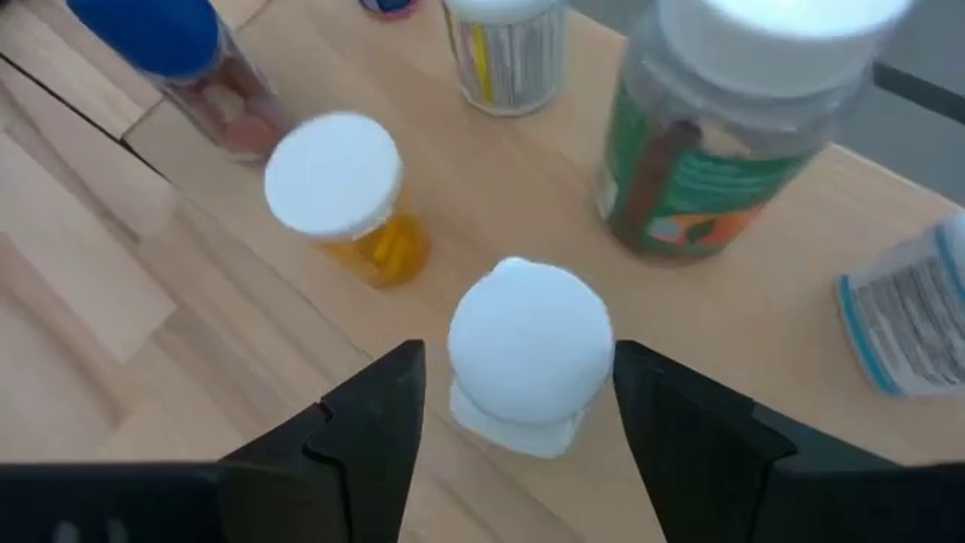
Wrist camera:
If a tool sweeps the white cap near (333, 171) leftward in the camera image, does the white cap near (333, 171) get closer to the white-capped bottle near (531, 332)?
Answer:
no
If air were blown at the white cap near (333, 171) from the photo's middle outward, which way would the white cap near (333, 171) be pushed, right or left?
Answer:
left
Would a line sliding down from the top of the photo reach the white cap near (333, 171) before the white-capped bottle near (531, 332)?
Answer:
yes
